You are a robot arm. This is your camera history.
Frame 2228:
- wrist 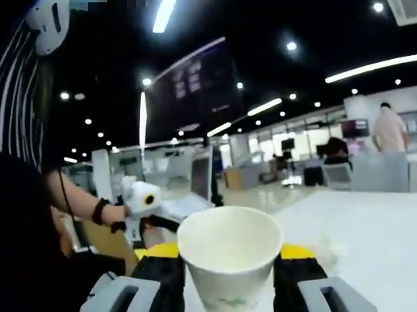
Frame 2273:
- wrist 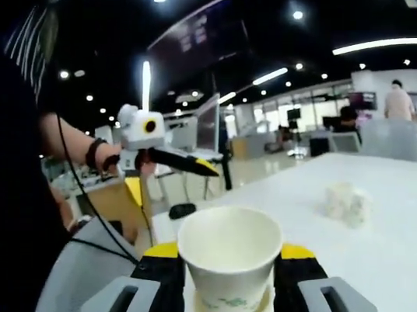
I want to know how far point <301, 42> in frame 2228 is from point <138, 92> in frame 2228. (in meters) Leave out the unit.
3.22

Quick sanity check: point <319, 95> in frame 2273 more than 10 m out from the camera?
No.

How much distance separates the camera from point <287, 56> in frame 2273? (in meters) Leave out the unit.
3.21

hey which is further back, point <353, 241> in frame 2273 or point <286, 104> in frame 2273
point <286, 104> in frame 2273

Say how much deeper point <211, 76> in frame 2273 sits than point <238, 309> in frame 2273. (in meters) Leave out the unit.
0.63

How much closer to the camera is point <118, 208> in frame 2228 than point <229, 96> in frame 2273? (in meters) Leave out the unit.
5.14

